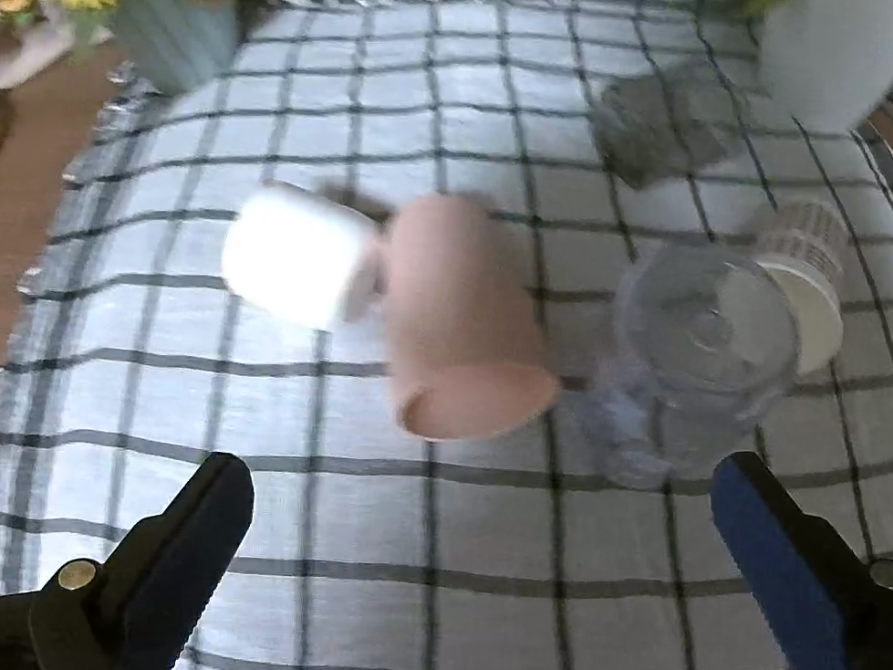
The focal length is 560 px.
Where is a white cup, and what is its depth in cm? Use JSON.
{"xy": [303, 256], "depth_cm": 25.7}
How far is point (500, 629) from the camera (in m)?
0.22
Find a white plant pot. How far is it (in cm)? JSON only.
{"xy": [840, 42], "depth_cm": 31.7}
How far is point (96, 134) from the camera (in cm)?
39.4
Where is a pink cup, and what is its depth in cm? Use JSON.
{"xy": [465, 342], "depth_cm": 22.0}
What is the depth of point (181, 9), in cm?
34.6
